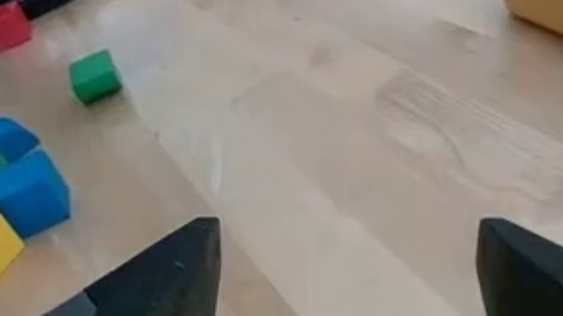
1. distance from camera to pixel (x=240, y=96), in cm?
37.2 centimeters.
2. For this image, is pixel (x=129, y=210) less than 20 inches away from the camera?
Yep.
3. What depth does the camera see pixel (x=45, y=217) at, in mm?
322 millimeters.
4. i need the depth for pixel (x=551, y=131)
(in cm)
27.5 centimeters.
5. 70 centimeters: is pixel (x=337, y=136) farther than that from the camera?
Nope.
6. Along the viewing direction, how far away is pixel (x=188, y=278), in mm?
85 millimeters.
